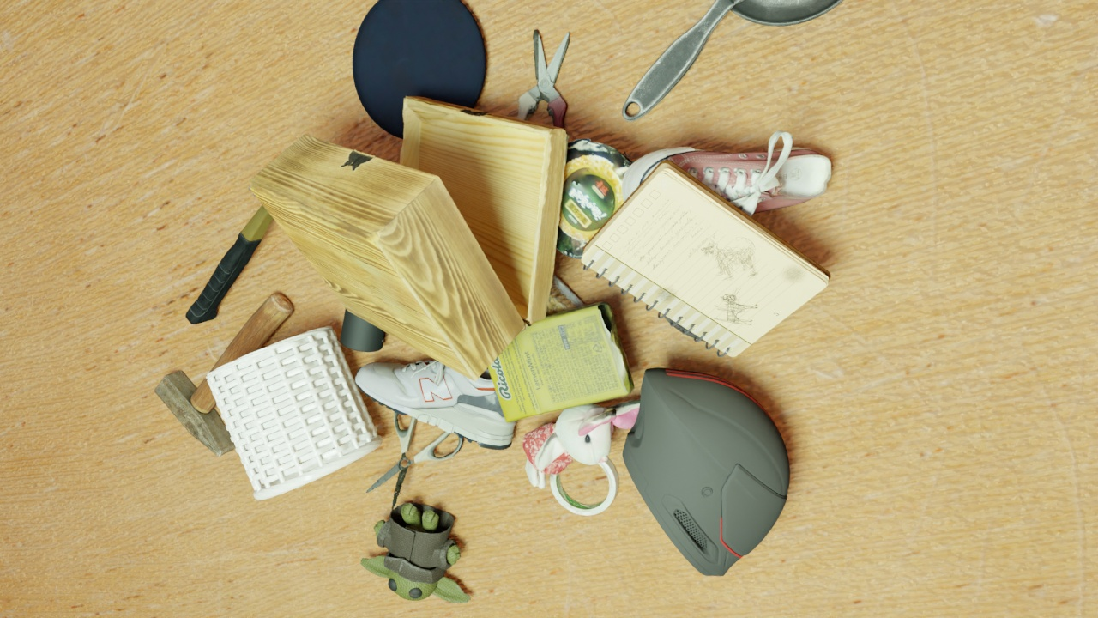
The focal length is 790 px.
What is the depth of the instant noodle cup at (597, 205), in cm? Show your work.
Edge pixels: (590, 140), (576, 258)
Actual size across the view ≈ 14.4 cm
Apparent size = √((590 - 576)² + (258 - 140)²) = 119 px
Depth = focal length · actual size / apparent size = 790 · 14.4 / 119 = 95.6 cm
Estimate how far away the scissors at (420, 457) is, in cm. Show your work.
Edge pixels: (397, 412), (368, 491)
Actual size across the view ≈ 12.3 cm
Apparent size = √((397 - 368)² + (491 - 412)²) = 84 px
Depth = focal length · actual size / apparent size = 790 · 12.3 / 84 = 115.7 cm
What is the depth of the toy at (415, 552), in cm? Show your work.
Edge pixels: (362, 559), (459, 559)
Actual size across the view ≈ 14.2 cm
Apparent size = 459 - 362 = 97 px
Depth = focal length · actual size / apparent size = 790 · 14.2 / 97 = 115.6 cm
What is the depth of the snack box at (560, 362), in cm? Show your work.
Edge pixels: (493, 382), (621, 348)
Actual size across the view ≈ 16.5 cm
Apparent size = √((621 - 493)² + (382 - 348)²) = 132 px
Depth = focal length · actual size / apparent size = 790 · 16.5 / 132 = 98.8 cm
